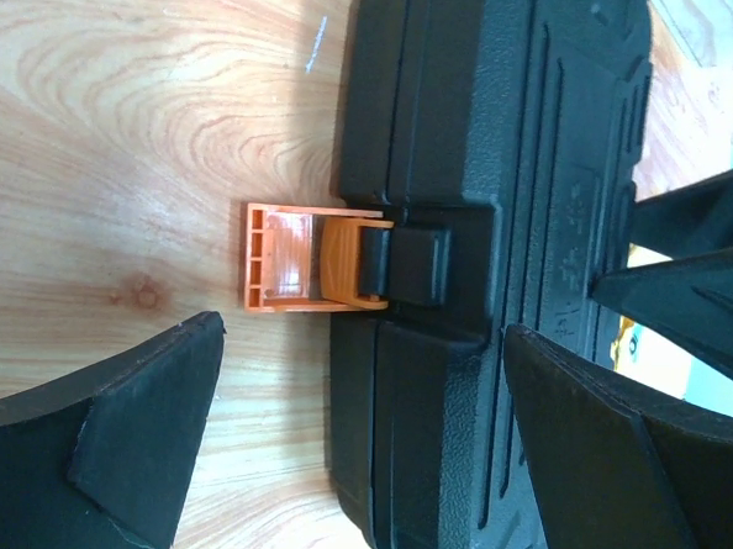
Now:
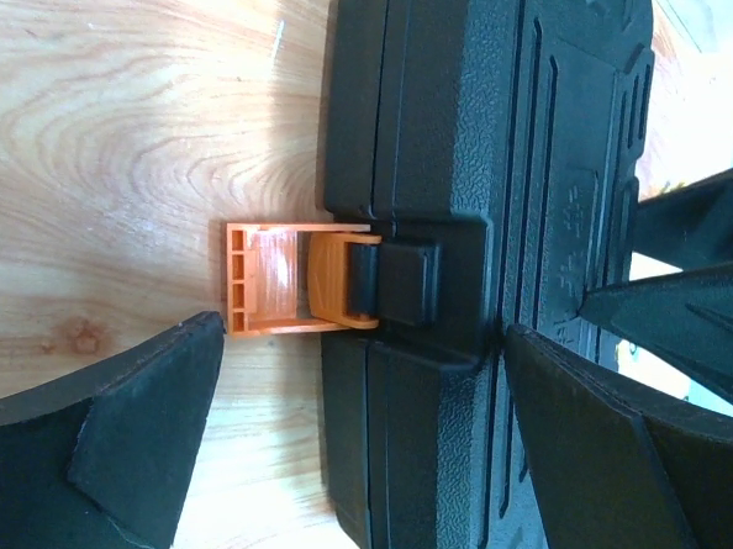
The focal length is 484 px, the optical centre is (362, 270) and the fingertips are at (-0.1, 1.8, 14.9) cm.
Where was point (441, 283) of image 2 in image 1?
[450, 266]
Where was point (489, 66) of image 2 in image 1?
[502, 61]
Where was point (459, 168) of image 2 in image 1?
[472, 155]
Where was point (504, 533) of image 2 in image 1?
[502, 514]
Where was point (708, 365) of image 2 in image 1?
[711, 345]
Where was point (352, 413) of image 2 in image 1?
[358, 393]
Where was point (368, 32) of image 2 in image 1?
[388, 28]
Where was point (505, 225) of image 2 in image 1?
[513, 212]
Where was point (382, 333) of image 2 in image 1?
[391, 314]
